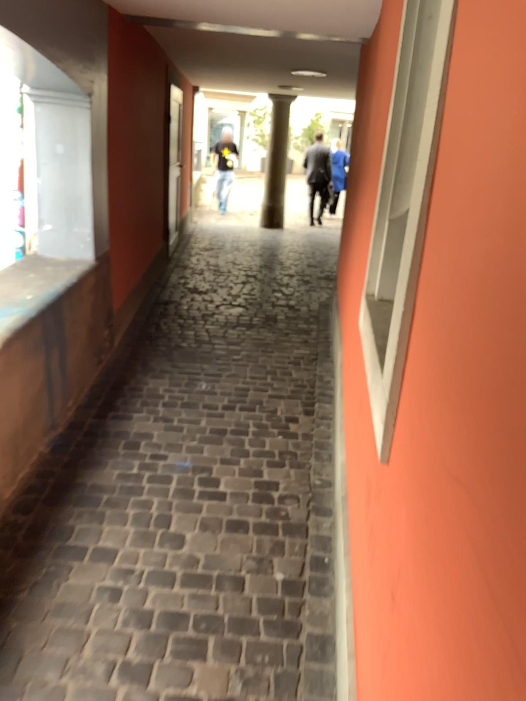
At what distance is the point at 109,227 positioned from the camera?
3479 millimetres

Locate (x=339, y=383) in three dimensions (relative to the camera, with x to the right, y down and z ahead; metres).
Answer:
(0.31, 0.16, 2.36)

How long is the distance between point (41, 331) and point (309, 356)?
2.02 metres

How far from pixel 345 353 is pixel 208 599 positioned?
1090 mm

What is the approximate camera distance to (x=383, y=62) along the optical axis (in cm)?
265

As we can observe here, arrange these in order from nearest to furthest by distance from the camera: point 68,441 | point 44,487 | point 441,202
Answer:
point 441,202 → point 44,487 → point 68,441

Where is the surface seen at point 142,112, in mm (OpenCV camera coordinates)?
(-930, -1795, 4582)

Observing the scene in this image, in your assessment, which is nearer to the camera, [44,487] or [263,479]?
[44,487]

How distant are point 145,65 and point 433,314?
14.2 feet

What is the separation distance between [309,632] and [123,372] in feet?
7.03

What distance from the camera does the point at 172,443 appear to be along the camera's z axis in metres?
2.71

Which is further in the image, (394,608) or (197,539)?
(197,539)

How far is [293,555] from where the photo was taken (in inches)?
79.5

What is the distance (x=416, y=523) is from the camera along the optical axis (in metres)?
0.82

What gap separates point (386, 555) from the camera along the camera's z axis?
3.48ft

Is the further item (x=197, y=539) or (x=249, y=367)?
(x=249, y=367)

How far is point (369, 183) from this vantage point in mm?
2818

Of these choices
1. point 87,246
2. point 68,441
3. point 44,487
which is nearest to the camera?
point 44,487

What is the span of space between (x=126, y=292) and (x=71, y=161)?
1278 millimetres

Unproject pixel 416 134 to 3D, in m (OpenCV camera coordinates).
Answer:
(0.38, -0.52, 1.46)

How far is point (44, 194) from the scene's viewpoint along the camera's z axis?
3.16 meters

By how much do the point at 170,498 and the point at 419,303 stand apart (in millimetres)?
1593

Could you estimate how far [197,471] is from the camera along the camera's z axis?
98.3 inches
